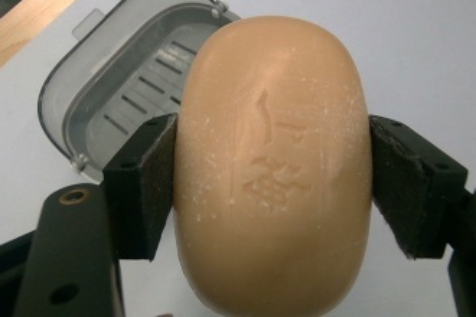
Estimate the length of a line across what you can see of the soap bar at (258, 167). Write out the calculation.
Physical size ≈ 5.8 cm
Edge pixels: (175, 167), (369, 167)
Size in pixels = 369 − 175 = 194 px
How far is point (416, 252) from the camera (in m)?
0.078
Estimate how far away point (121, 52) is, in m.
0.189
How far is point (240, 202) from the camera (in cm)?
8.0
